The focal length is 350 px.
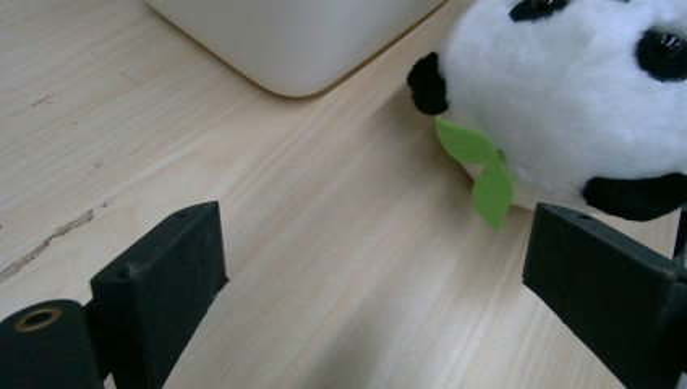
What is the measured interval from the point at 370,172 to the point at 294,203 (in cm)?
4.9

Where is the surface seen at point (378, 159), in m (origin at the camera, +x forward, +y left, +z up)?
(0.211, -0.022, 0.021)

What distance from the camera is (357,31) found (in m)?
0.209

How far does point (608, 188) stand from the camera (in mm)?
141

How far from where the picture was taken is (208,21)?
0.692 feet

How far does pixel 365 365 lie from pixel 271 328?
0.044m

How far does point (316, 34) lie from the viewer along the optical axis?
7.29 inches

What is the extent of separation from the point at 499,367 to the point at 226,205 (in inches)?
6.00

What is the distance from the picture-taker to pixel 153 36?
23.8 centimetres

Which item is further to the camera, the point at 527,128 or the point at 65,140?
the point at 65,140

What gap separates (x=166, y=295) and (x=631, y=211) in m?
0.169

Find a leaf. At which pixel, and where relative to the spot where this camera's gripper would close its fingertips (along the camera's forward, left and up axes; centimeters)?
[483,174], offset (5.9, -5.9, 1.6)

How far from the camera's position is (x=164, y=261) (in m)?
0.068

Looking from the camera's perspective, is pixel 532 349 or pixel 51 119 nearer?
pixel 532 349

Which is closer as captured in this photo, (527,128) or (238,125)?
(527,128)

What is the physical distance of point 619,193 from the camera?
0.460 feet

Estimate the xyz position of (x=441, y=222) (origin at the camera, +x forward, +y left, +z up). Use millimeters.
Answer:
(194, -55, -16)

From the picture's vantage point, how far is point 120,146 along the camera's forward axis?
0.190m
